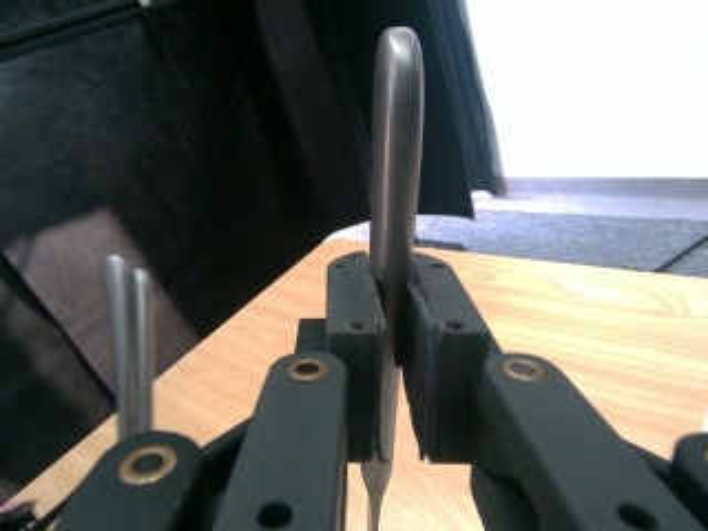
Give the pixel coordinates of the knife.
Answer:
[397, 167]

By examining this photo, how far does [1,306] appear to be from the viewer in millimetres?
1027

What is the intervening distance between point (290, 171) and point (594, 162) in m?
1.08

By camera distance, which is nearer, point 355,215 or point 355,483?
point 355,483

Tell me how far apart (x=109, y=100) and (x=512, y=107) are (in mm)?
1381

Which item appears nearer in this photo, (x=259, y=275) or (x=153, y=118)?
(x=153, y=118)

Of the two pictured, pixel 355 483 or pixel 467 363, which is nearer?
pixel 467 363

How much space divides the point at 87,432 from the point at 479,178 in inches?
66.54

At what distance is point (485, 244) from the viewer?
1740mm

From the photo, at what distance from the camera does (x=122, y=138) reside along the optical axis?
45.18 inches

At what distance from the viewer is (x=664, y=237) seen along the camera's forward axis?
57.01 inches

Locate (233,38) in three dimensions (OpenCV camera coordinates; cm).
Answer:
(-33.4, -62.7, 131.6)

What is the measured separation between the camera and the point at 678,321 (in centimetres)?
37.4

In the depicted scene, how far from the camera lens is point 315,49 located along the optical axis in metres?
1.53

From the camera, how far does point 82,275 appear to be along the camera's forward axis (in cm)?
113.8

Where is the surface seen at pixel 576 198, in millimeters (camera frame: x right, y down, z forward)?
(827, -251, 1803)

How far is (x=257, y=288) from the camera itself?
1503 mm

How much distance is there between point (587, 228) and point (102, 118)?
1476mm
